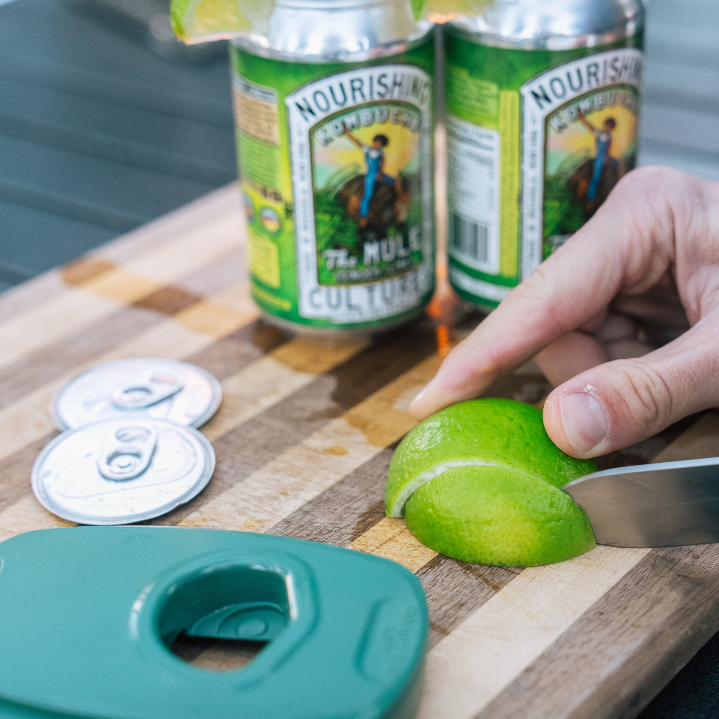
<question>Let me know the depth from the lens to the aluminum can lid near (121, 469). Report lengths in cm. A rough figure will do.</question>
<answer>39 centimetres</answer>
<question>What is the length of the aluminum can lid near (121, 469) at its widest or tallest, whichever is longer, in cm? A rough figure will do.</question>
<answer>5 centimetres</answer>
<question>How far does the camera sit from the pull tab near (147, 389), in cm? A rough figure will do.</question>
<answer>43 centimetres</answer>
